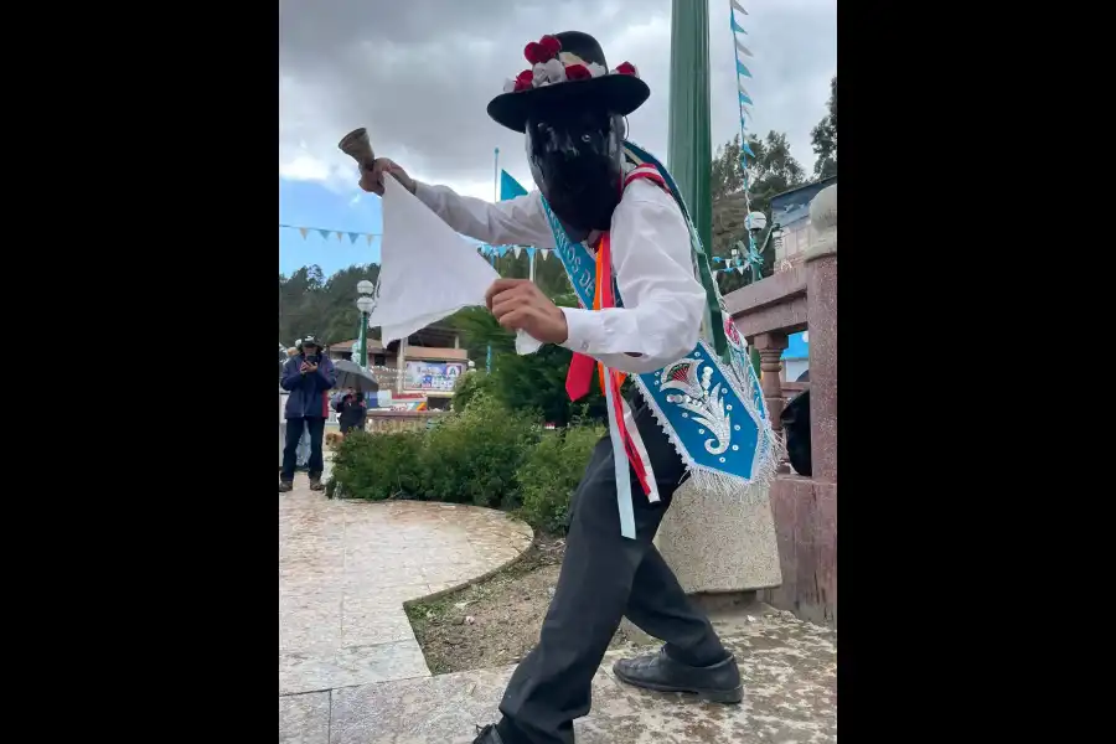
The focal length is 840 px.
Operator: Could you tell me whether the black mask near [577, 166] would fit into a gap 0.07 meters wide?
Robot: Nope.
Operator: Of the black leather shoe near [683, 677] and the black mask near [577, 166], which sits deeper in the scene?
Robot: The black leather shoe.
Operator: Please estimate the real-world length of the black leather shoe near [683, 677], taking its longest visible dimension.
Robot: 0.29 meters.
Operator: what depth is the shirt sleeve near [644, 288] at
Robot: 1.52 meters.
